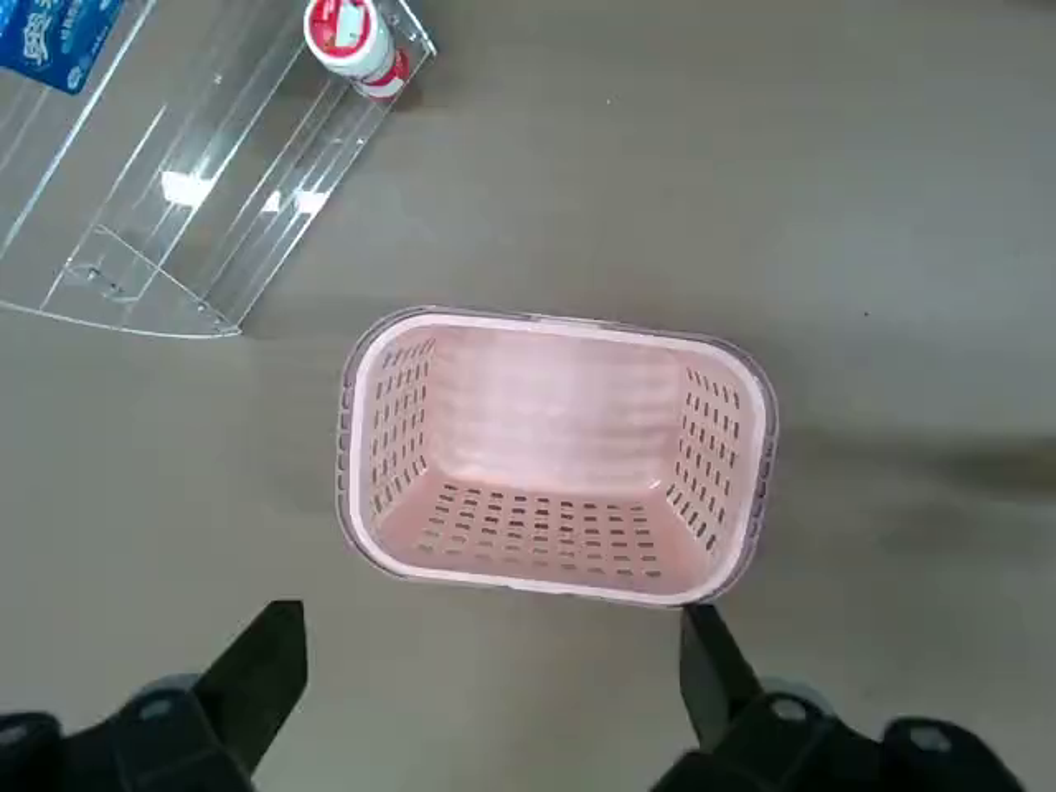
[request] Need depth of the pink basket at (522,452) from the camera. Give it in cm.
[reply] I'd say 61.8 centimeters.
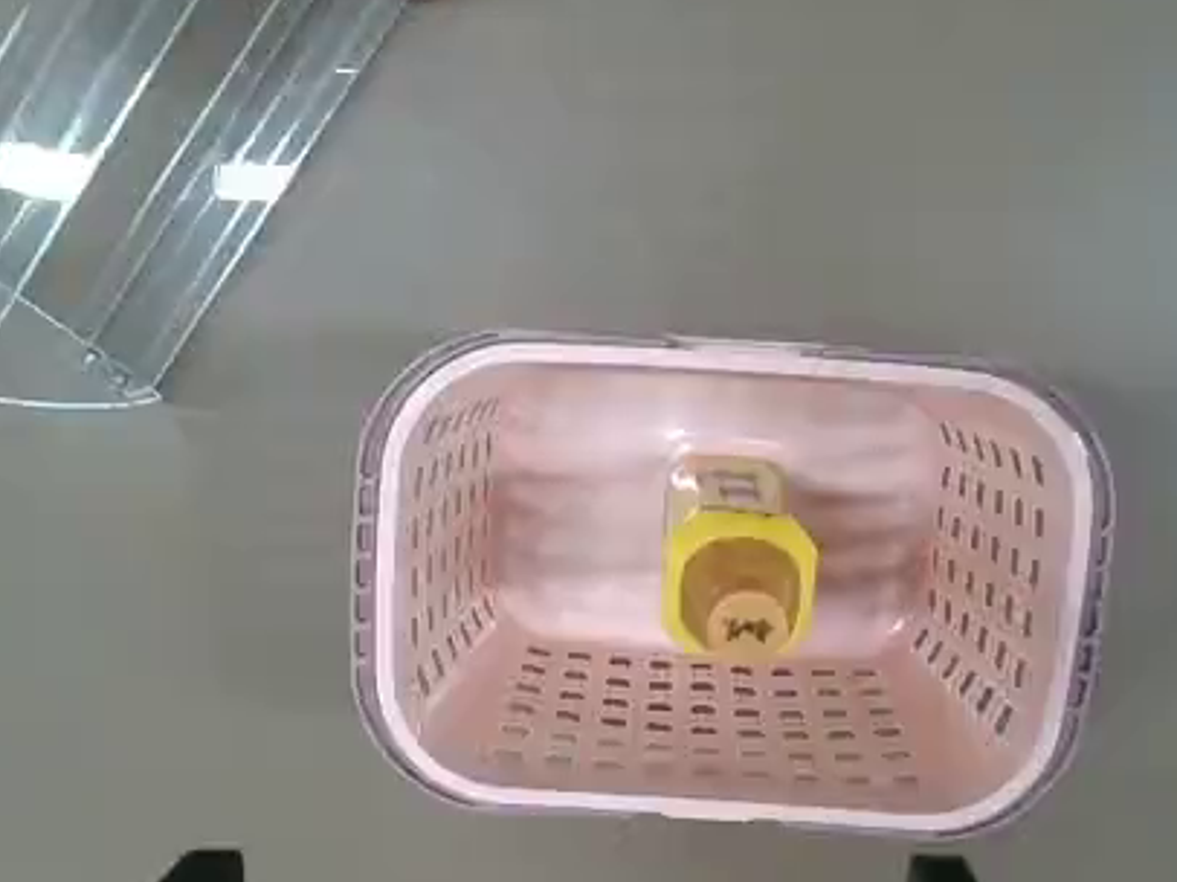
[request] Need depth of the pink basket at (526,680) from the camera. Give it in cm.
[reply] I'd say 57.5 centimeters.
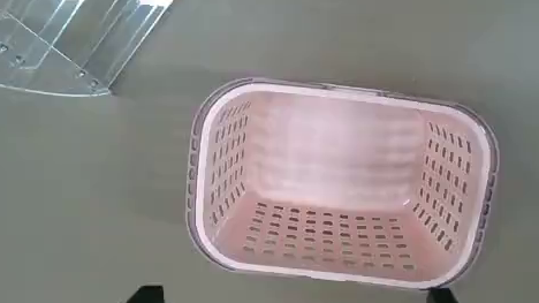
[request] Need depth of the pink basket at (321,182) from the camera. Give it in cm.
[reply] I'd say 61.3 centimeters.
